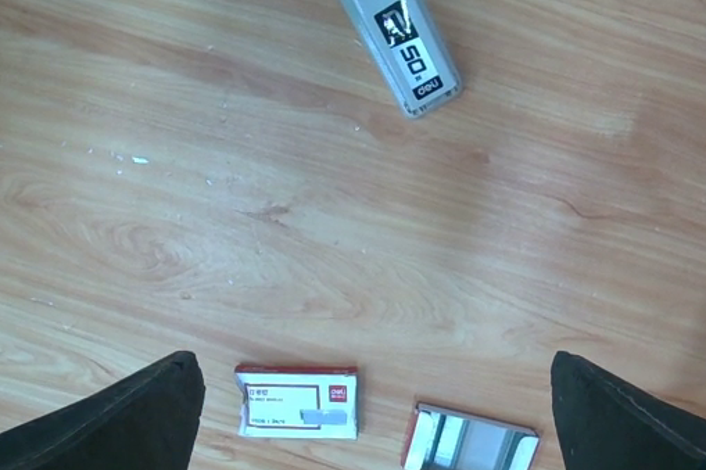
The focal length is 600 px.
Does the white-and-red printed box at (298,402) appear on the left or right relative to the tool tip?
left
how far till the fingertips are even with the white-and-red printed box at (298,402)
Close to 8.2 cm.
